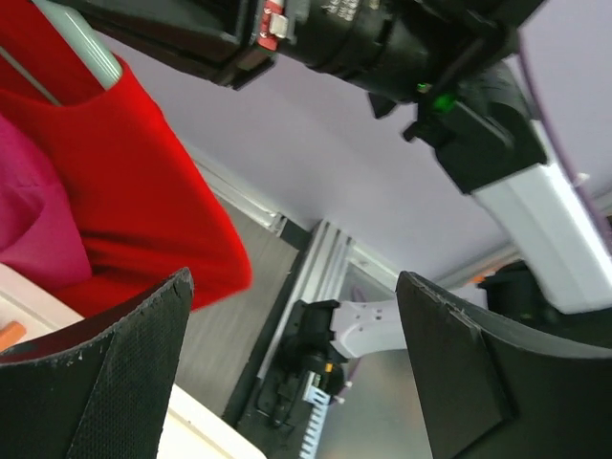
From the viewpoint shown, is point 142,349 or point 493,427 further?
point 142,349

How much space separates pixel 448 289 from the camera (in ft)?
2.710

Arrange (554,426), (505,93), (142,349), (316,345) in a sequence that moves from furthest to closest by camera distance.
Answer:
(316,345) → (505,93) → (142,349) → (554,426)

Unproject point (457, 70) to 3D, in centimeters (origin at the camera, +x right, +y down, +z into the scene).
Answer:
(8.5, -9.0, 20.9)

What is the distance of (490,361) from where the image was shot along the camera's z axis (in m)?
0.080

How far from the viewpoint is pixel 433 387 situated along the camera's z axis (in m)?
0.112

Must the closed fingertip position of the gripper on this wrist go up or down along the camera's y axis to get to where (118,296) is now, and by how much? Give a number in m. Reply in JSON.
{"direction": "down", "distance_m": 0.034}

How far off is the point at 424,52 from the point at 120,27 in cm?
15.6

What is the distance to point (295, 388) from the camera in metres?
0.585

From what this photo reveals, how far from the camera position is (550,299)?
33.3 centimetres

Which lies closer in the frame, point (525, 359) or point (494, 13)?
point (525, 359)

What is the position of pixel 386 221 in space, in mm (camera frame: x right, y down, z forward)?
(166, -21, 782)

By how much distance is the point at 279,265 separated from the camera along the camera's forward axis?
2.335ft

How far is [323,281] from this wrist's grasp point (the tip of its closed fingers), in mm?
597

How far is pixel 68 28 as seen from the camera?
14.6 cm

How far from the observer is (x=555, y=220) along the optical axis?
27.3cm

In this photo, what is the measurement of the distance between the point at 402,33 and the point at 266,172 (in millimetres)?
596

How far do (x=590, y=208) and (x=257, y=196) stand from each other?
1.965 feet

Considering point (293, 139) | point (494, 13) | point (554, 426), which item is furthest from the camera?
point (293, 139)

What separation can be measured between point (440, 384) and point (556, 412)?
0.049m

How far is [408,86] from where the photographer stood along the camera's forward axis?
22.7 centimetres

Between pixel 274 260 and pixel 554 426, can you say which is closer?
pixel 554 426

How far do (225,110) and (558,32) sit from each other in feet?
1.745

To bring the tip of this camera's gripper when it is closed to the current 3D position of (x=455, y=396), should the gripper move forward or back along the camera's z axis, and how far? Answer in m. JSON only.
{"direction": "back", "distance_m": 0.052}

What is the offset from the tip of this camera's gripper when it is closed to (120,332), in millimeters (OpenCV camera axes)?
(-41, 6, -60)

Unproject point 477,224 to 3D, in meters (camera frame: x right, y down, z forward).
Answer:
(0.329, -0.014, 0.721)

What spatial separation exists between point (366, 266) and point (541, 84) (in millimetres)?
462
